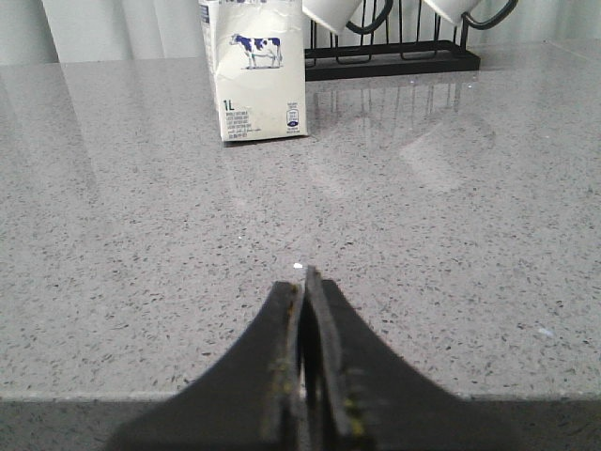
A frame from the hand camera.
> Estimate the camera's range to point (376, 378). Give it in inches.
2.7 inches
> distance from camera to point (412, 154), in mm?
361 millimetres
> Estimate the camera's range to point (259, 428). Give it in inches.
2.1 inches
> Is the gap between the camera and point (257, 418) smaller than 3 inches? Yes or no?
Yes
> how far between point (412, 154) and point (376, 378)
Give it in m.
0.308 metres
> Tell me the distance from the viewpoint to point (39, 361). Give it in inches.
7.6 inches
